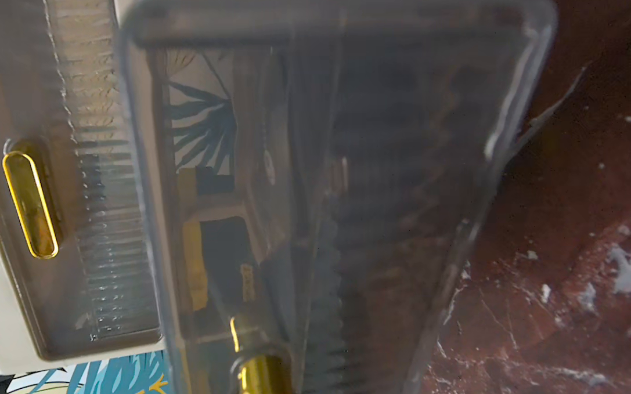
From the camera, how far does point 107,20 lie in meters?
0.133

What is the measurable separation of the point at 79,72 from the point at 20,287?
10.4cm

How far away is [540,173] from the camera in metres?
0.177

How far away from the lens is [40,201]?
5.96 inches

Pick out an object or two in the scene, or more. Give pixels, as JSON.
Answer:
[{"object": "clear drawer", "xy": [411, 154]}]

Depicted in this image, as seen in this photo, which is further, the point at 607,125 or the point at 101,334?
the point at 101,334

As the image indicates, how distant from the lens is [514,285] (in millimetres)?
195

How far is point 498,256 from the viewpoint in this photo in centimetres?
20.3

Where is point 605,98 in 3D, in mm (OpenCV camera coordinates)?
(98, -32, 150)

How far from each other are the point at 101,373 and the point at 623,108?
2.722 feet

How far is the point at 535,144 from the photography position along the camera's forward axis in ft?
0.584

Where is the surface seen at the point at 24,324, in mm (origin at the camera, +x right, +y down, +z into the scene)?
(-146, 60, 178)

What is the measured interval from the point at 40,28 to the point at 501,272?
8.65 inches

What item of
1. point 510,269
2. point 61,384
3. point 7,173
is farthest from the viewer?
point 61,384

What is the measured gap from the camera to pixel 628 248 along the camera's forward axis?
5.83 inches

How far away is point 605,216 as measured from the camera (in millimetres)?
155

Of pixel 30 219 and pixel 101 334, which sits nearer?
pixel 30 219

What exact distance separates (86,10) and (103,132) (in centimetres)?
4.3
